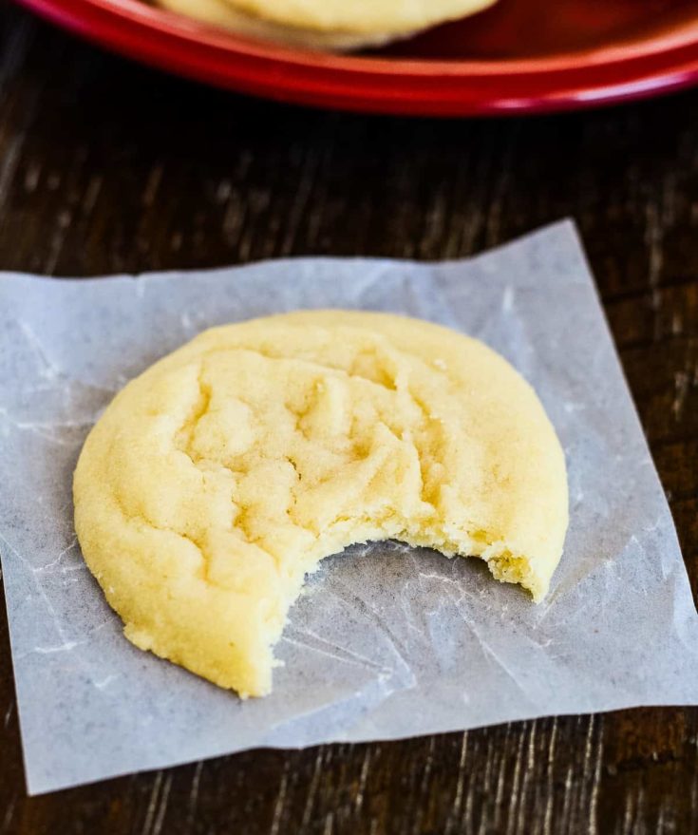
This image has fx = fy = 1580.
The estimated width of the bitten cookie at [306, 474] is 2.9 inches.
